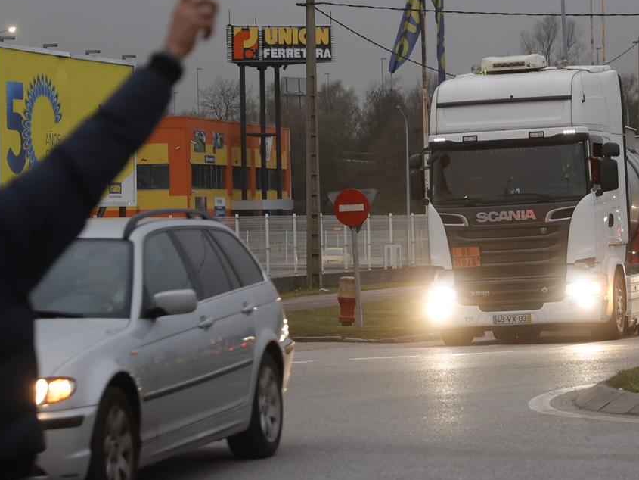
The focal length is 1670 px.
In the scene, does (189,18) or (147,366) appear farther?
(147,366)

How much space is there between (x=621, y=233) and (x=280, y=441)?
497 inches

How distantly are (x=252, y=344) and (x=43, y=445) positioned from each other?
752 centimetres

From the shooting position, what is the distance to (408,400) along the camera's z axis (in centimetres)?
1513

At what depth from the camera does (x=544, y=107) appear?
23.3 m

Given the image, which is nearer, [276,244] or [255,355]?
[255,355]

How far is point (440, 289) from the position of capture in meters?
23.9

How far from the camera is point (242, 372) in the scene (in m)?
11.2

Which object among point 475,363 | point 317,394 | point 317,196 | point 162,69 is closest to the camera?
point 162,69

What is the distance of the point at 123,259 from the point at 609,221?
46.4ft

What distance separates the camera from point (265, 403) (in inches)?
457

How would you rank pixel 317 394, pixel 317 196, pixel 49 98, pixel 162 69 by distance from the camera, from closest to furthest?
pixel 162 69, pixel 317 394, pixel 317 196, pixel 49 98

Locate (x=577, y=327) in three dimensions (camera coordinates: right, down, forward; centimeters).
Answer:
(384, 131, 2482)

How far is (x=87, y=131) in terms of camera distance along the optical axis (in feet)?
12.4

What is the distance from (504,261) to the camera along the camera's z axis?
76.7 feet

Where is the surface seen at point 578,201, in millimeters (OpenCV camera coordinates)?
(3591, -535, 23015)

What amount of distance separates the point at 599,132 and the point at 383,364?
5813 millimetres

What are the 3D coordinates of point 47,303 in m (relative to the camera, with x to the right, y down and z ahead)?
(-1.61, 0.37, 10.16)

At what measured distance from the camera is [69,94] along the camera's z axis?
46.4 m

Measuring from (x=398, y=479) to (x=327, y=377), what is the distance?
7.81 metres

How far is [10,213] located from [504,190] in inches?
786

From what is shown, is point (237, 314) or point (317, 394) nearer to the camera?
point (237, 314)

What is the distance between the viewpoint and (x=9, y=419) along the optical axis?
12.4 feet
